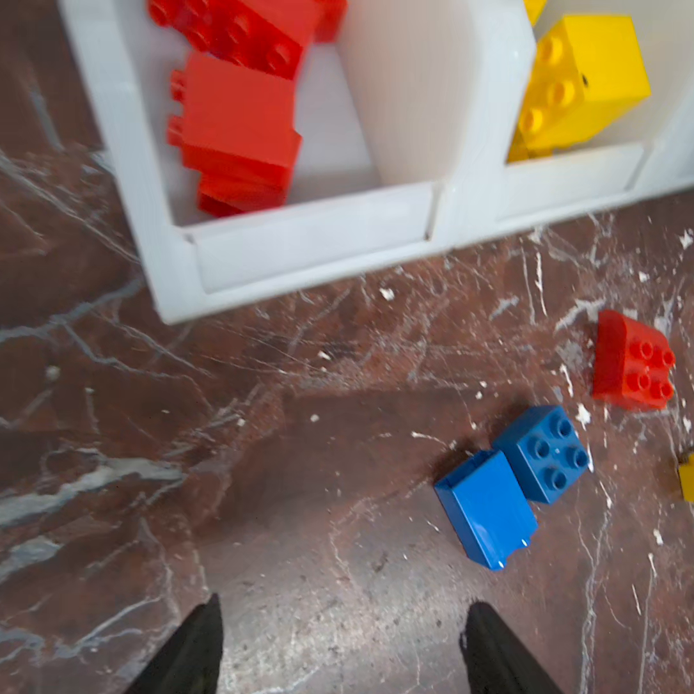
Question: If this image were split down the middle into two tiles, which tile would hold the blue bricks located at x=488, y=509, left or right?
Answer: right

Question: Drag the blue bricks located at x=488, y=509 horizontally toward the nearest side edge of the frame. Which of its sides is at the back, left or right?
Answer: left

